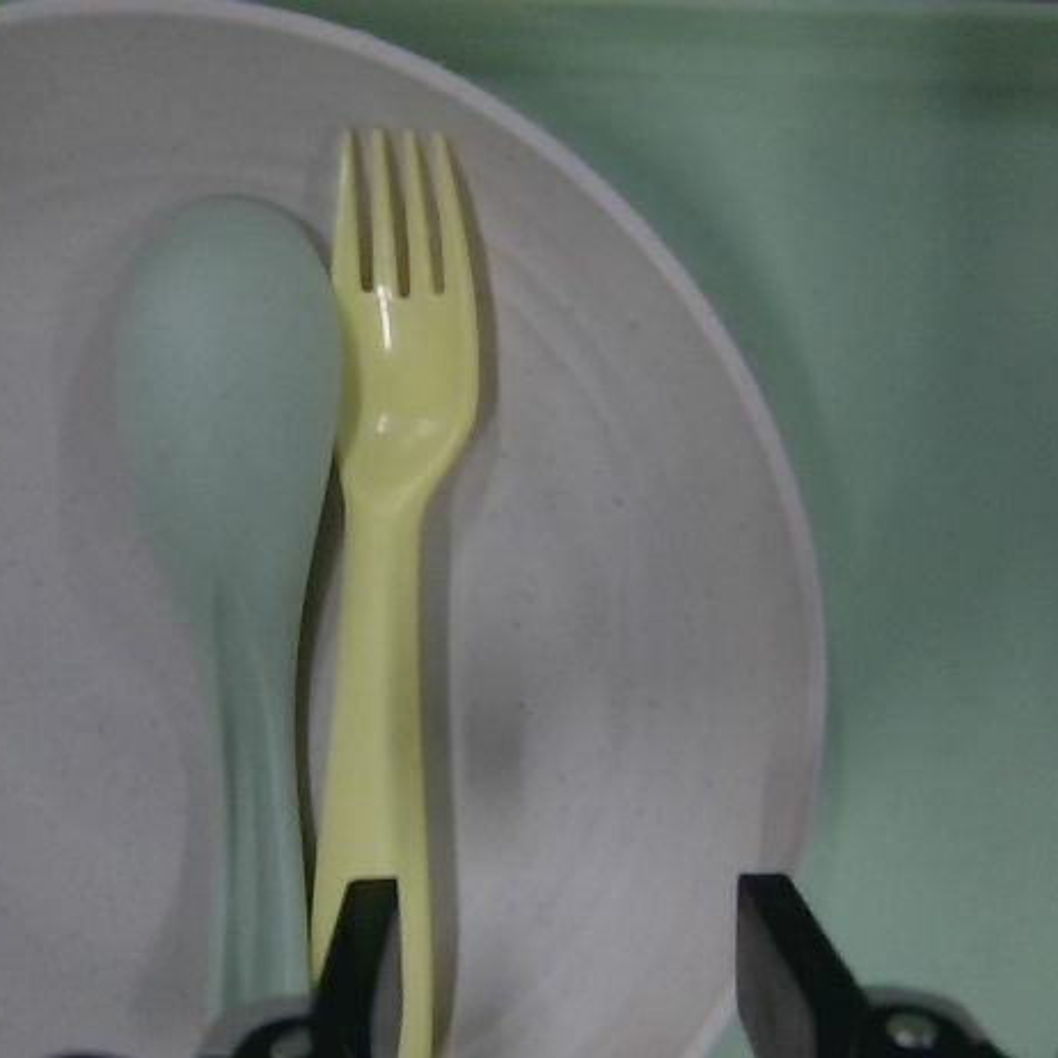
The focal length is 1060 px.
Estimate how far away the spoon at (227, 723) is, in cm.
18.3
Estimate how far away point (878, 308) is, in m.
0.18
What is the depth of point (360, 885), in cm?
15.4
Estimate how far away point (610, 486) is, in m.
0.18
